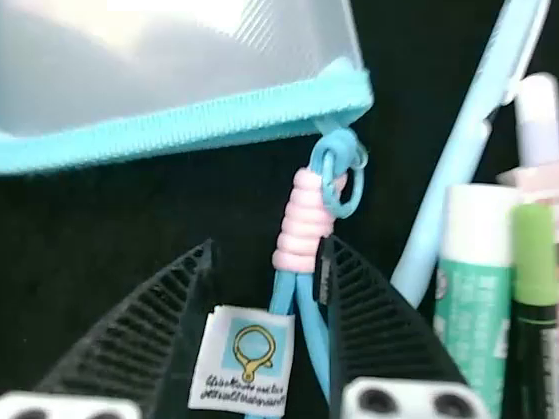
Input: Let me know the depth of the spot at (461, 58).
(1) 159 mm
(2) 312 mm
Output: 1
Input: camera-to-spot at (92, 55) minus camera-to-lime green marker @ (537, 283)?
(1) 138 mm
(2) 79 mm
(3) 26 mm
(4) 45 mm
Output: 3
Input: I need to know which of the spot at (152, 222) and the spot at (542, 333) is farther from the camera.
(1) the spot at (542, 333)
(2) the spot at (152, 222)
Output: 2
Input: Can you tell how far the pale blue plastic pen @ (463, 144) is from the camera?
(1) 81 mm
(2) 285 mm
(3) 152 mm
(4) 534 mm
Output: 3
Input: From the pale blue plastic pen @ (463, 144), how far is the lime green marker @ (537, 283)?
(1) 97 mm
(2) 49 mm
Output: 2
